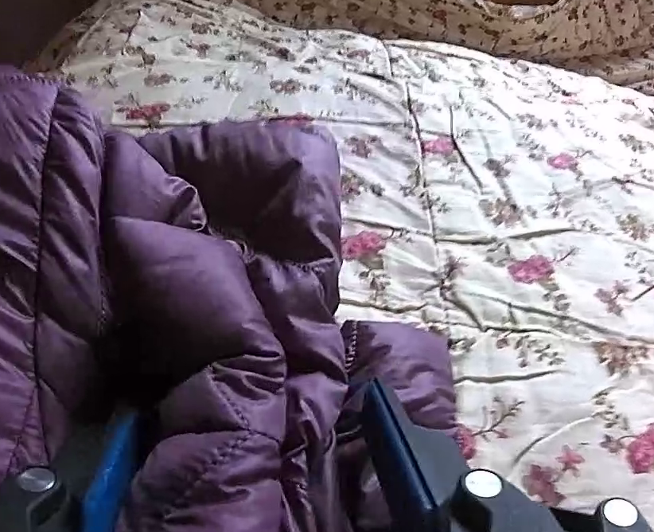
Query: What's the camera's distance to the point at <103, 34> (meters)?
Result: 0.522m
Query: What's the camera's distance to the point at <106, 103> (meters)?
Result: 0.330m
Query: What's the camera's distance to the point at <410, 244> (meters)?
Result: 0.250m
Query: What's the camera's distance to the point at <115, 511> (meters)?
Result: 0.073m
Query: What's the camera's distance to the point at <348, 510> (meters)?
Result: 0.112m
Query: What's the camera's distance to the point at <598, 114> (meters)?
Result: 0.382m
